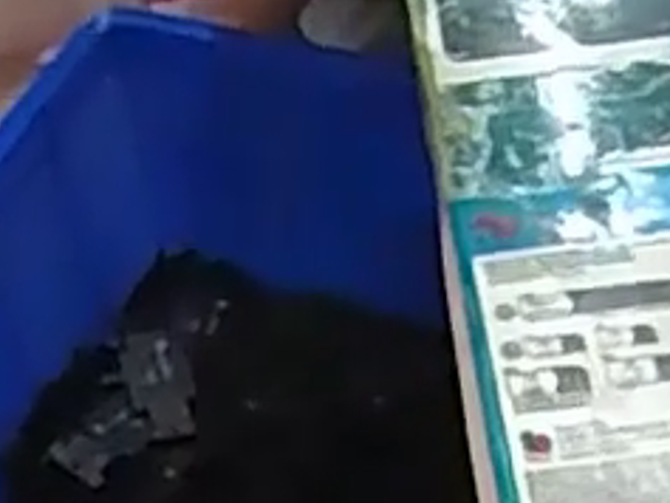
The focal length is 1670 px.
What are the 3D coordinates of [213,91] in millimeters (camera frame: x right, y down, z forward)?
(-91, -120, 1264)

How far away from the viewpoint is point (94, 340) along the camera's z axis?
129.7cm

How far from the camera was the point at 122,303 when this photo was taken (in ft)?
4.326

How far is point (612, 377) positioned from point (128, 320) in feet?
2.932

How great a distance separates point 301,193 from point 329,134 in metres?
0.062

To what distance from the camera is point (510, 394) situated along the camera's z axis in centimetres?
44.3

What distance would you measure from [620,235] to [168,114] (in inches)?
32.68

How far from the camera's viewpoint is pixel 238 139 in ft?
4.252

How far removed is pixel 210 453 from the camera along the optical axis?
124.8 cm

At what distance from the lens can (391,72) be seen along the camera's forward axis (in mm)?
1252

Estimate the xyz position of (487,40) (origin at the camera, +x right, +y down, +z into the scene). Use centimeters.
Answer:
(5.0, -6.9, 54.1)

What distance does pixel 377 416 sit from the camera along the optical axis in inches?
50.25

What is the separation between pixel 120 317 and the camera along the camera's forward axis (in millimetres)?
1311

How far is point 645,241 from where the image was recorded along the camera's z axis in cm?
47.6

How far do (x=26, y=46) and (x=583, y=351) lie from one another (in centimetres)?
122.3

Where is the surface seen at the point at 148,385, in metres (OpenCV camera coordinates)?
(-0.141, 0.102, 1.281)

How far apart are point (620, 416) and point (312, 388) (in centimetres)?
85.3
